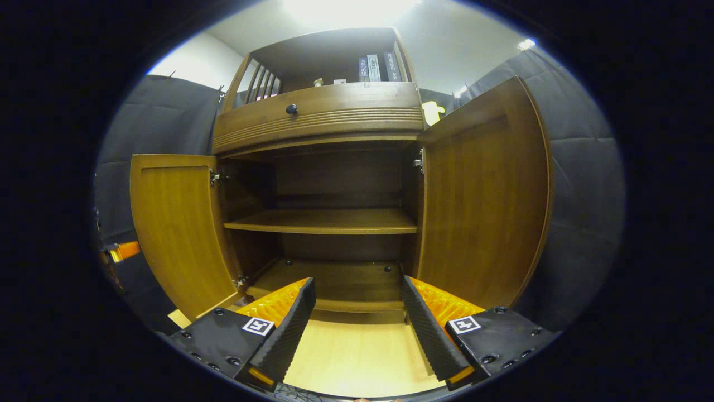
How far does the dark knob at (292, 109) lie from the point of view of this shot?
around 29.4 cm

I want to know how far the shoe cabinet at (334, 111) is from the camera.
around 30.1 cm

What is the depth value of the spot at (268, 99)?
around 30.5 cm

